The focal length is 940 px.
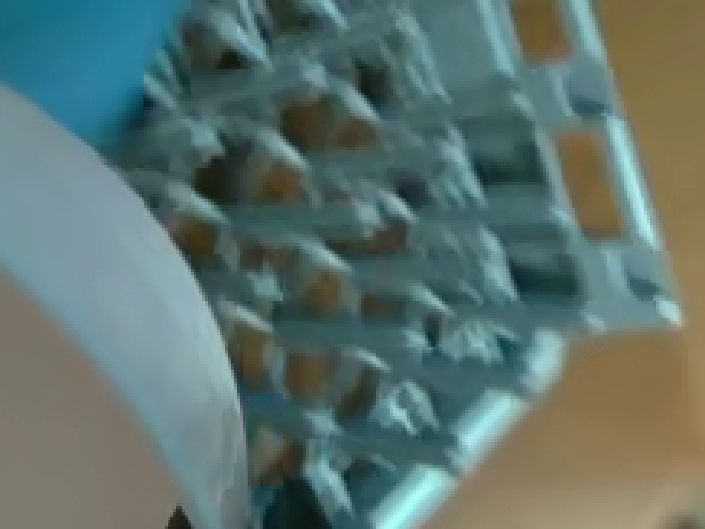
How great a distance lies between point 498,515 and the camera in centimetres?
54.6

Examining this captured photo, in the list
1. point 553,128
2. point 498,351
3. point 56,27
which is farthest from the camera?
point 498,351

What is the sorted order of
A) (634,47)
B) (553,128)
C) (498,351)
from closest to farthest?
(553,128) → (498,351) → (634,47)

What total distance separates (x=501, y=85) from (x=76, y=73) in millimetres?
264

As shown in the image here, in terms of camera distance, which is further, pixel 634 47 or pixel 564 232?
pixel 634 47

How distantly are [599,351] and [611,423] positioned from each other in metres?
0.048

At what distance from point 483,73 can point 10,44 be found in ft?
0.918

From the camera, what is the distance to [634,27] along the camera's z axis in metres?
0.589

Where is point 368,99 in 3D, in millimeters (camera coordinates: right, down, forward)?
(6, -78, 442)

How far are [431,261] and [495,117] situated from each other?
0.077 metres

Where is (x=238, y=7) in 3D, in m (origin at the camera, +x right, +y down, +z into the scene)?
(-0.049, -0.110, 0.394)

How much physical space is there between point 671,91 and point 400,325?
0.838ft

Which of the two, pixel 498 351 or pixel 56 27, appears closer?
pixel 56 27

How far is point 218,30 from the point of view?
0.387 metres

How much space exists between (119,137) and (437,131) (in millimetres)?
184

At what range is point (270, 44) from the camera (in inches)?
15.94

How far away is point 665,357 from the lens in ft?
2.251

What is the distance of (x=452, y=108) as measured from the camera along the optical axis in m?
0.472

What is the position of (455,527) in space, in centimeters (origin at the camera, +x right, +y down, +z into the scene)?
(5.2, 13.9, 51.9)

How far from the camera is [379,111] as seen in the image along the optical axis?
17.62 inches

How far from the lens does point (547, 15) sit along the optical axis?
0.431m

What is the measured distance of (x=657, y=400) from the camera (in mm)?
675
